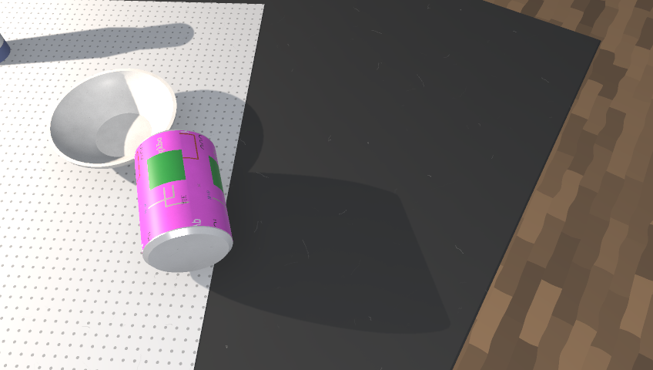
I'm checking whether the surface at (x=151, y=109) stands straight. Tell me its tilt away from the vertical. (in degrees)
54
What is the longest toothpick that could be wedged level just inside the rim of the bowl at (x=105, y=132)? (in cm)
12
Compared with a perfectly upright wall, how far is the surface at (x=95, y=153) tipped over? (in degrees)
57
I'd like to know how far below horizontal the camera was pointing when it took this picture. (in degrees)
57
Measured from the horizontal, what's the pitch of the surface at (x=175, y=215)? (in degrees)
0
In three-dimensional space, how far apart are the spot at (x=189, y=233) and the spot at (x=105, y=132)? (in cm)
21
